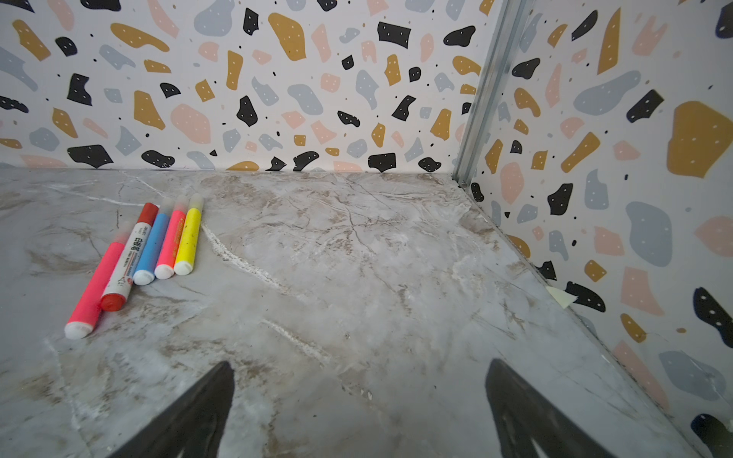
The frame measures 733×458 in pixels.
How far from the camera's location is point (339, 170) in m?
0.504

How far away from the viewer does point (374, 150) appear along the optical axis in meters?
0.494

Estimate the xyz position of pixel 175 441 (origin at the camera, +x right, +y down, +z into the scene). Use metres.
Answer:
(-0.047, 0.051, 0.065)

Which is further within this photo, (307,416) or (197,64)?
(197,64)

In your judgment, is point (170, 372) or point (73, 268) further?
point (73, 268)

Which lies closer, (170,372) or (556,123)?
(170,372)

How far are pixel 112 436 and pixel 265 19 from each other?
0.449 metres

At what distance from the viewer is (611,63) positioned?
11.23 inches

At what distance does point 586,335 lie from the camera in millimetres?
240

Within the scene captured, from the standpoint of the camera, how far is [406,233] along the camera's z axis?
33.9cm

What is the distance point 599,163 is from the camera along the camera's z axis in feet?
0.972

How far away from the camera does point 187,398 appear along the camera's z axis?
0.074m

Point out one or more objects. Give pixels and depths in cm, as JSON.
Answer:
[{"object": "long pink pen", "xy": [95, 283], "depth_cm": 22.4}, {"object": "red pen cap", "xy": [148, 212], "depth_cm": 30.3}, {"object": "blue pen", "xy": [150, 243], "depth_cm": 26.7}, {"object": "small pale paper scrap", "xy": [559, 295], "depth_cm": 29.2}, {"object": "white-barrelled pen", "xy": [127, 257], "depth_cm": 24.7}, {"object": "yellow pen", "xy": [188, 236], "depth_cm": 28.1}]

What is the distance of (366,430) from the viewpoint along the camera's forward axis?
6.66 inches

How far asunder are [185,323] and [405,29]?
1.501 ft

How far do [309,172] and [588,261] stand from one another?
412mm

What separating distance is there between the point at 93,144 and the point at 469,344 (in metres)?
0.608

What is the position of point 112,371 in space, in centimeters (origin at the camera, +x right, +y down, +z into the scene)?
(-17.7, 9.7, 18.3)
